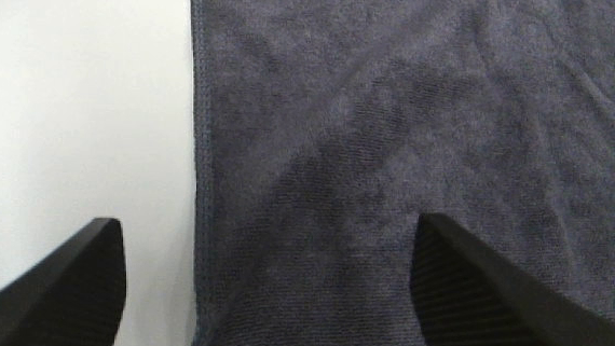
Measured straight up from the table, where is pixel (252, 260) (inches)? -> 0.0
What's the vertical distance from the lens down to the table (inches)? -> 7.9
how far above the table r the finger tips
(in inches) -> 3.2
